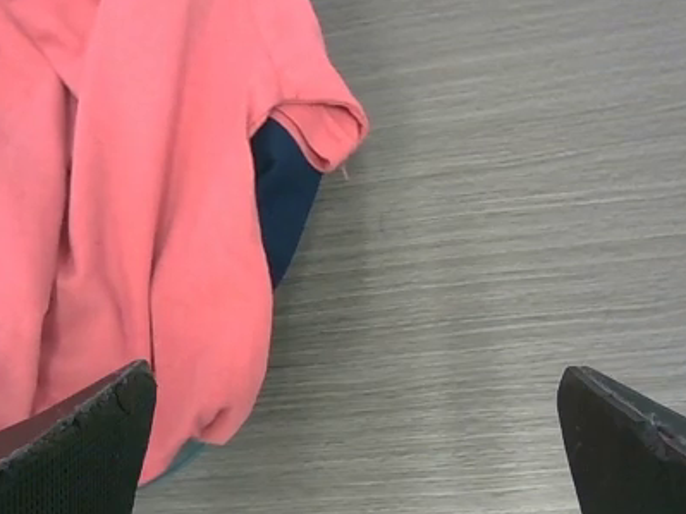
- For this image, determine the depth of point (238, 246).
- The depth is 27.5 centimetres.
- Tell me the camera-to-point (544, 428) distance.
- It's 33.3 centimetres away.
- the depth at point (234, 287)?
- That's 27.0 centimetres.
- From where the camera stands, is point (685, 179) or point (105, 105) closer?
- point (105, 105)
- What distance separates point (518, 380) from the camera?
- That's 34.4 centimetres.
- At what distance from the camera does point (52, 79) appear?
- It's about 30.9 centimetres away.
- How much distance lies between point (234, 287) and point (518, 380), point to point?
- Best guess: 16.1 centimetres.
